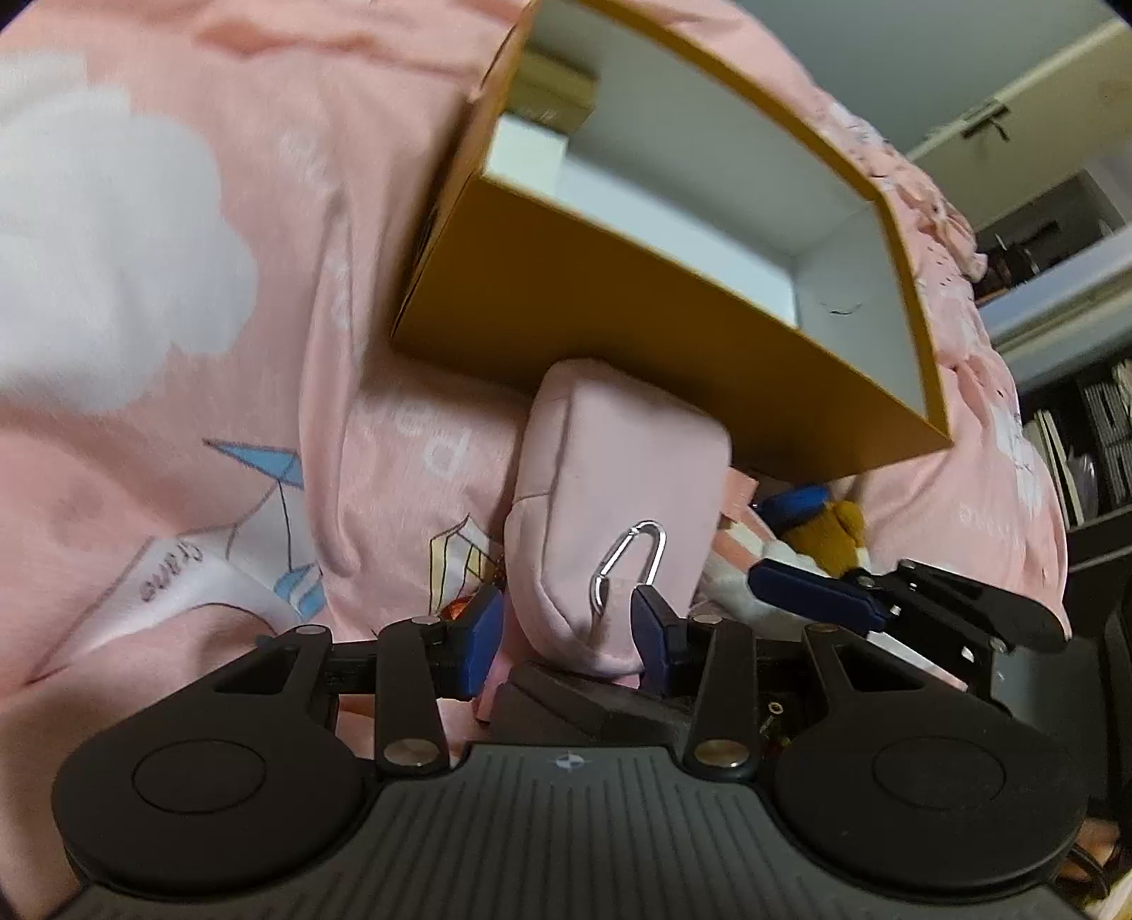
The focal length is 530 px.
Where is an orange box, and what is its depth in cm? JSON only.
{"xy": [701, 244], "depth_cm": 34.1}
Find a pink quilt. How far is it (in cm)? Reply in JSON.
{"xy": [221, 464], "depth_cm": 11.0}
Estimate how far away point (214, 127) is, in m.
0.104
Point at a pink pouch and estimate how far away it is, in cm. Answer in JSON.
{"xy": [619, 464], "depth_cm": 19.2}
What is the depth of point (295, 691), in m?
0.068
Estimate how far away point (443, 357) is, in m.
0.212
